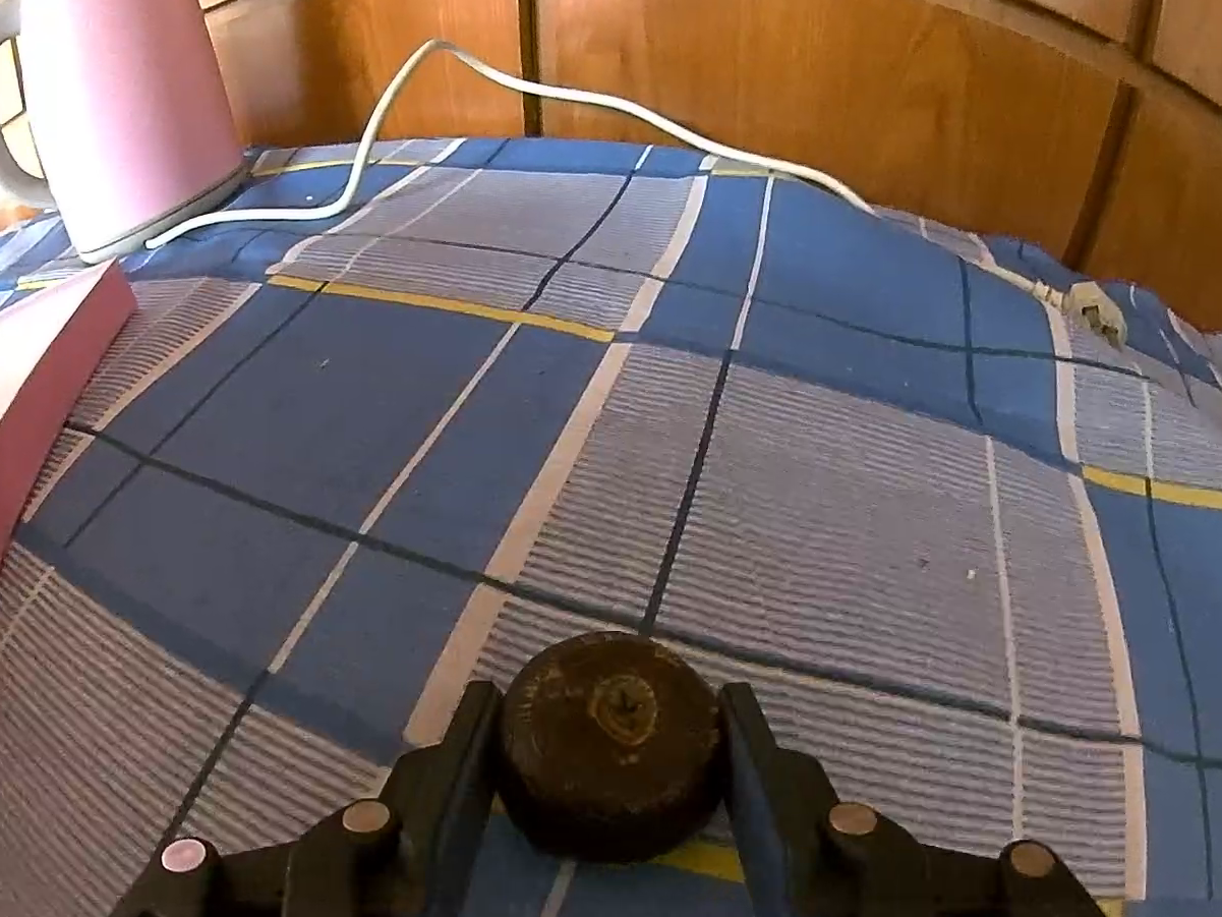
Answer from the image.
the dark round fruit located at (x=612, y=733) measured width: 3.7 centimeters
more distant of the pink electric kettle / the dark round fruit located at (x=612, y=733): The pink electric kettle
